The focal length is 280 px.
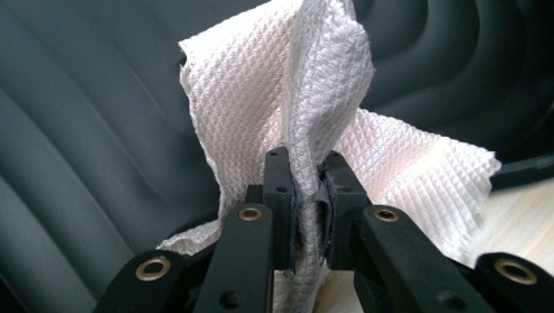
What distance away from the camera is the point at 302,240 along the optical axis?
9.0 cm

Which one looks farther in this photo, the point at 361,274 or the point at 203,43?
the point at 203,43

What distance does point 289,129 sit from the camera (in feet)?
0.307

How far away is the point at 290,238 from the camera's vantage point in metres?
0.081

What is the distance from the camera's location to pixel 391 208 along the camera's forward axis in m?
0.075

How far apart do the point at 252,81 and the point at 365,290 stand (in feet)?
0.271

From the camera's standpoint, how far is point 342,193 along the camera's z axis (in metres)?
0.078

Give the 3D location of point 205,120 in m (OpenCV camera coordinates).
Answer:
(-0.029, -0.015, 0.114)

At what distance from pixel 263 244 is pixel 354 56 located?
0.057 meters

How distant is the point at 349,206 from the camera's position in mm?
78

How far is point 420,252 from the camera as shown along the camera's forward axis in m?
0.058

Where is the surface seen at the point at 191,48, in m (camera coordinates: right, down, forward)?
(-0.034, -0.043, 0.112)

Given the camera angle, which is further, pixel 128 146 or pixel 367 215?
pixel 128 146

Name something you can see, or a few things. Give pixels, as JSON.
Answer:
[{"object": "towel", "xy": [288, 98]}]

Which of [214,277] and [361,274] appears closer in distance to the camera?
[214,277]

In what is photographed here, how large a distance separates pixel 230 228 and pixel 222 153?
6.1 cm

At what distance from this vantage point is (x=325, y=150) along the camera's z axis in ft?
0.323

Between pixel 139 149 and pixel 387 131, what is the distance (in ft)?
0.481
